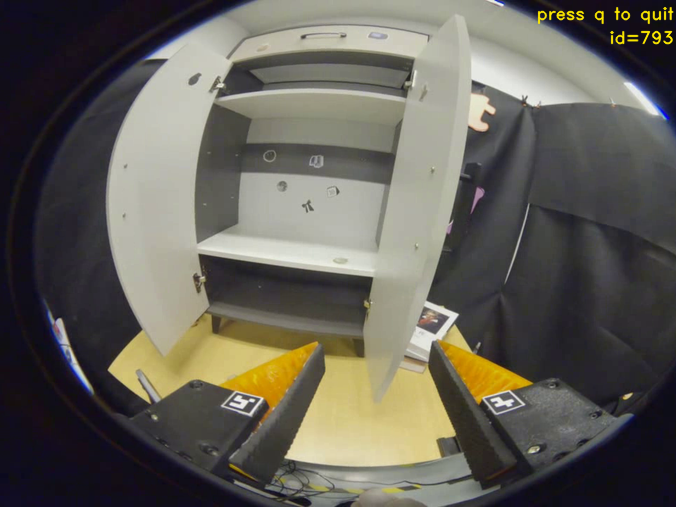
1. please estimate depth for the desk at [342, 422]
Around 42.3 cm
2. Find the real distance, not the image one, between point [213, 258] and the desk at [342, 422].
Around 63.5 cm
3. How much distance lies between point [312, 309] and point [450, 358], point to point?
Around 66.4 cm
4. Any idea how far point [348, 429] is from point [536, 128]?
Around 169.4 cm
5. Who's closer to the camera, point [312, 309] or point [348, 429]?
Point [348, 429]
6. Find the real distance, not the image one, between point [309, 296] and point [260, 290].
Around 18.2 cm
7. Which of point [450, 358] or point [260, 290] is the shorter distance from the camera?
Point [450, 358]
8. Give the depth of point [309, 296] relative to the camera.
Around 79.5 cm
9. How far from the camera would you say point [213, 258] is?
Around 61.1 cm
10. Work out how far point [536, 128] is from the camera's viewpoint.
Around 66.1 cm
